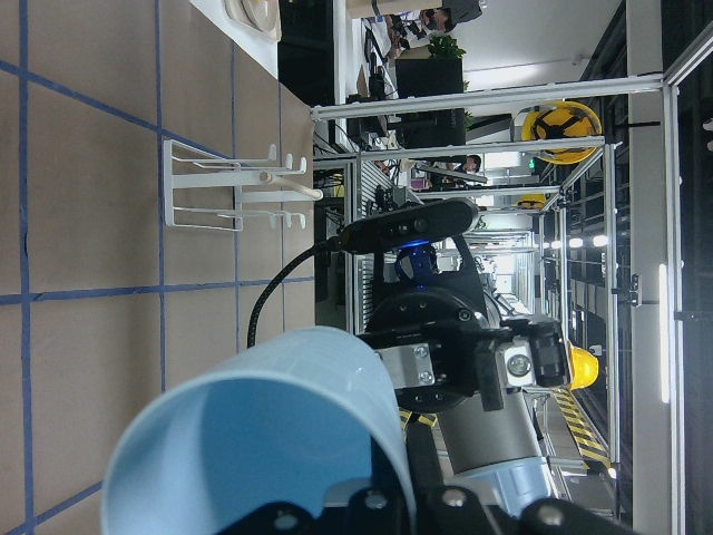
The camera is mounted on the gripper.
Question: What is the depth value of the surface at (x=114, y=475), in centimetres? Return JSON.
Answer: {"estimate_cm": 13.5}

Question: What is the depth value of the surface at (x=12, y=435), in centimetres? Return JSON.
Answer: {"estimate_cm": 53.0}

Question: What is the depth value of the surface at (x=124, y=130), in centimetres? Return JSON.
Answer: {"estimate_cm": 69.9}

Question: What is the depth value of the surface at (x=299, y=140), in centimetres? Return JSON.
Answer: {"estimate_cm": 136.1}

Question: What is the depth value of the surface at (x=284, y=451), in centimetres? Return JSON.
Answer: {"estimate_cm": 20.6}

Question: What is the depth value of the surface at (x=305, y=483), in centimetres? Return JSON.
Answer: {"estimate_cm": 19.8}

